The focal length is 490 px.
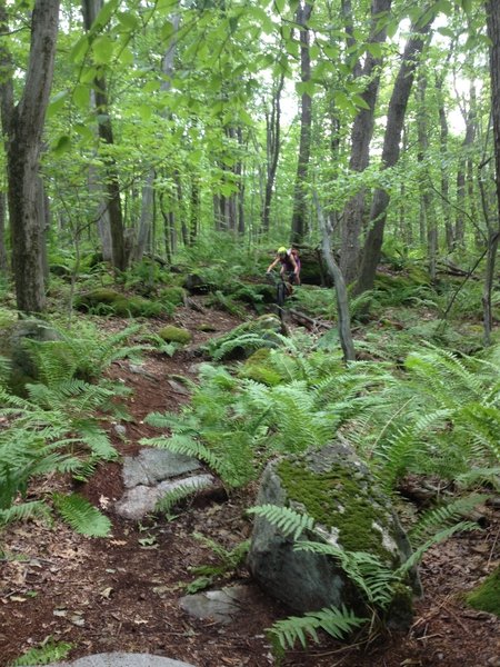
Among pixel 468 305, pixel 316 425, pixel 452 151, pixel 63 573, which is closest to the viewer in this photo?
pixel 63 573

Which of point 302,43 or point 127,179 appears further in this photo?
point 127,179

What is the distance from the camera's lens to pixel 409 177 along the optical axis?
8680 mm

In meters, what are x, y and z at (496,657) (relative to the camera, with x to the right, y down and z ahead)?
(1.01, 1.32, 2.01)

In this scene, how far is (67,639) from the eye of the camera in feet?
8.30

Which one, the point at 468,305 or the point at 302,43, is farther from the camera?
the point at 468,305

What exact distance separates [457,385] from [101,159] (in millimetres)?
6663

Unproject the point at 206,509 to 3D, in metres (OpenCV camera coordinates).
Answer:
(-0.37, 1.48, 4.13)

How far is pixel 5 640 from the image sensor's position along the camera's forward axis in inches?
94.9

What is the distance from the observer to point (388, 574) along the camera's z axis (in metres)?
2.49

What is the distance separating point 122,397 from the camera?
566 cm

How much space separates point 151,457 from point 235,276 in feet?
33.3

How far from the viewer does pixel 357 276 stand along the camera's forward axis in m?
12.4

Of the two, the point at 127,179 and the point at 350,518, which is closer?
the point at 350,518

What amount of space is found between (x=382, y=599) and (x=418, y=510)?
144 centimetres

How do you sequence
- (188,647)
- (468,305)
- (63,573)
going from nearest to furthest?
(188,647) < (63,573) < (468,305)

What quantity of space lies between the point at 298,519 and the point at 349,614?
529 mm

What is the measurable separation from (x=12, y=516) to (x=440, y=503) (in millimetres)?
2892

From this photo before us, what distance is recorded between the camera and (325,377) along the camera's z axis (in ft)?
18.1

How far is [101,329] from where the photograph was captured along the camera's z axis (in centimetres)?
841

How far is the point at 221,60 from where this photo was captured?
283 cm

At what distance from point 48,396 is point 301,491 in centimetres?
260

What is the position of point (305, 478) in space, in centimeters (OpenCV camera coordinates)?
(35, 93, 316)
